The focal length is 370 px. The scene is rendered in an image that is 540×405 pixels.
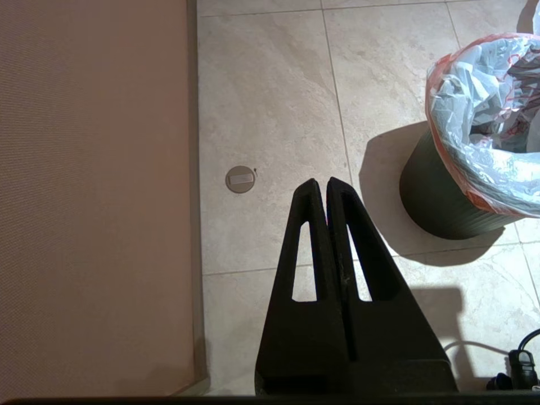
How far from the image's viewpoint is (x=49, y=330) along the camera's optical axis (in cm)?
27.2

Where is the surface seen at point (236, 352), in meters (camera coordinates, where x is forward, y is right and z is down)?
(0.616, -0.056, 0.254)

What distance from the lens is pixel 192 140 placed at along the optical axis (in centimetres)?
70.9

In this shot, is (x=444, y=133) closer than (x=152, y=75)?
Yes

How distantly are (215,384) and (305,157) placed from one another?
45.2 cm

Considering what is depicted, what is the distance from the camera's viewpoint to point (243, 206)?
2.334 ft

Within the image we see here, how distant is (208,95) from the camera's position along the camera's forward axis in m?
0.814

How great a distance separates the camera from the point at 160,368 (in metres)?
0.442

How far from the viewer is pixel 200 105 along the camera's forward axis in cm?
80.3

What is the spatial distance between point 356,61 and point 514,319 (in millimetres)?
636

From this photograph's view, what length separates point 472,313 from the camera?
2.052ft

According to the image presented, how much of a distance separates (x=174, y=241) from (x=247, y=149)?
0.961 feet

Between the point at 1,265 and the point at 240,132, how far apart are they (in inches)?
22.77

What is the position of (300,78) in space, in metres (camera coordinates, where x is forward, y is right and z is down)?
(0.835, 0.069, -0.284)

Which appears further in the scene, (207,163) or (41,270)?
(207,163)

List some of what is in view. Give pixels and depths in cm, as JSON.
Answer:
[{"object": "new bag", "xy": [535, 129], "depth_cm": 51.3}, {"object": "bin", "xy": [436, 197], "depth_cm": 56.1}]

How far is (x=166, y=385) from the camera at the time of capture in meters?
0.459

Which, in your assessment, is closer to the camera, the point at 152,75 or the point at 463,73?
the point at 463,73
